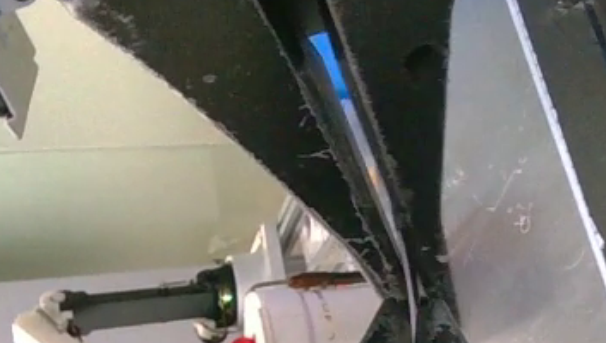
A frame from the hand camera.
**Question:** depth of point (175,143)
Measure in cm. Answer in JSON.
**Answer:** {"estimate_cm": 175.9}

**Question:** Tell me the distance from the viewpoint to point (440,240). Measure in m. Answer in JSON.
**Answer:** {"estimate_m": 0.155}

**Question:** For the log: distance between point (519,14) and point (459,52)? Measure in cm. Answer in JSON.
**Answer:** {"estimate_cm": 9.2}

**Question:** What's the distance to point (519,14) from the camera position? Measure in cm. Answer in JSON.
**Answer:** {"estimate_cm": 49.3}

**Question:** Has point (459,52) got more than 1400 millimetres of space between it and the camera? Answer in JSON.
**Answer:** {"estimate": false}

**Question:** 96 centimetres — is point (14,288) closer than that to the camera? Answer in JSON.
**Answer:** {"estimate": false}

